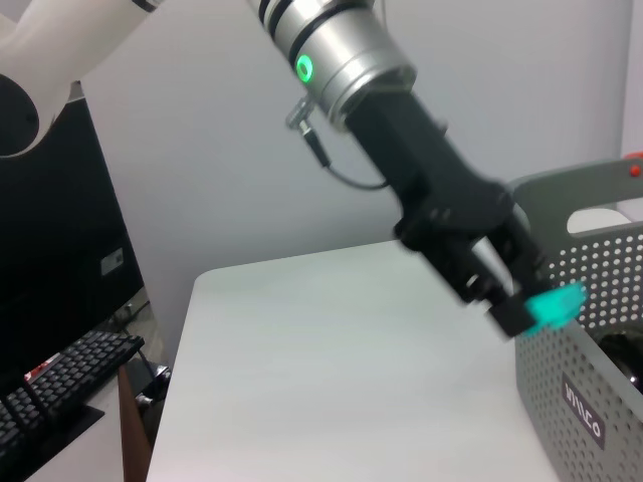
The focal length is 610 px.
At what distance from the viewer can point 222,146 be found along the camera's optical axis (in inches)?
33.85

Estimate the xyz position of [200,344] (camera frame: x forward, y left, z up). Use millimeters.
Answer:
(701, 146, -115)

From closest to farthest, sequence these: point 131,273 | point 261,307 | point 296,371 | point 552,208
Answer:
1. point 552,208
2. point 296,371
3. point 261,307
4. point 131,273

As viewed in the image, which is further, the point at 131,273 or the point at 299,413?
the point at 131,273

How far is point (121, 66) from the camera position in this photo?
813 mm

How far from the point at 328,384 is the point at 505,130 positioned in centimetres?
46.6

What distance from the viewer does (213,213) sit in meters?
0.91

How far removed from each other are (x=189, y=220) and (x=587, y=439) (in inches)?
26.03

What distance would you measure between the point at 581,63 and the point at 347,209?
0.37 metres

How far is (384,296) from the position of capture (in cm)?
72.9

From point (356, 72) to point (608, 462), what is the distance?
276mm

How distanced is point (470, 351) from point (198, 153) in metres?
0.48

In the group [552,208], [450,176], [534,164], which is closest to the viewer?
[450,176]

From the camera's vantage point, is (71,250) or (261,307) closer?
(261,307)

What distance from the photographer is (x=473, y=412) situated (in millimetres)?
538

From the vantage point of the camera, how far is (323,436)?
54.2cm

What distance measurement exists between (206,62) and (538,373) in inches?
22.79

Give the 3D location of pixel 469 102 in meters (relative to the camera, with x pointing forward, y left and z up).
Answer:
(0.841, -0.195, 0.195)

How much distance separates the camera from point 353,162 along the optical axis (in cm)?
87.2

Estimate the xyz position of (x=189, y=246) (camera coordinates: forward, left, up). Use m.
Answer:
(0.929, 0.211, -0.003)

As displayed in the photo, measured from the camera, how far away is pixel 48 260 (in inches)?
35.02

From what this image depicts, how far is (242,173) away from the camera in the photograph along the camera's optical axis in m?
0.88

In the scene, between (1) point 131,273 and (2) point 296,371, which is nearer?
(2) point 296,371
